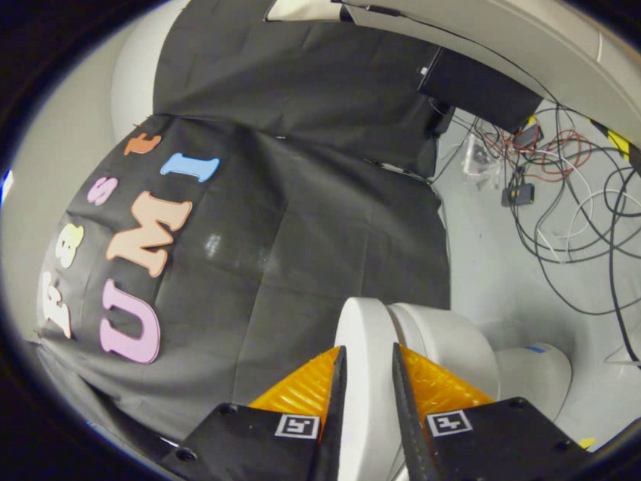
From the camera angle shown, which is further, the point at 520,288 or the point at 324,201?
the point at 324,201

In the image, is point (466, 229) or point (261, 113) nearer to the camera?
point (466, 229)

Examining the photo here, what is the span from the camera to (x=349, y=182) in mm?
976

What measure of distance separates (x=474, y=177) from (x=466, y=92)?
0.360 meters

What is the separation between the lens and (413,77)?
85.9 cm

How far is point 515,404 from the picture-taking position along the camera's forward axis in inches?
1.79

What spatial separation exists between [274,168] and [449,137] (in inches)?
32.90

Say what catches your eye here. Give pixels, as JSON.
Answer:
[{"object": "white toilet lid", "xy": [366, 341]}, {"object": "toilet bowl", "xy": [464, 348]}]

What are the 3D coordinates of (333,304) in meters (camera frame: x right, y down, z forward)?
(0.034, 0.219, 0.731)

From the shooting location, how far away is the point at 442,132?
1078mm

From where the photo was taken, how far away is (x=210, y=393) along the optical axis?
0.547 metres

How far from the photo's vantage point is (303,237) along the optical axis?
846 millimetres

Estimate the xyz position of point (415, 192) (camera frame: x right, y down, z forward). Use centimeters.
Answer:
(41.3, -25.2, 103.1)

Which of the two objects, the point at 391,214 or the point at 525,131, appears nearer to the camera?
the point at 525,131

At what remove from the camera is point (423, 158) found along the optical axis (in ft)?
3.802

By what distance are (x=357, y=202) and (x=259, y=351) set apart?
688 mm

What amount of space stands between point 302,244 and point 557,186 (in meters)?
0.753

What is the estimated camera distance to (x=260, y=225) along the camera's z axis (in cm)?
84.8
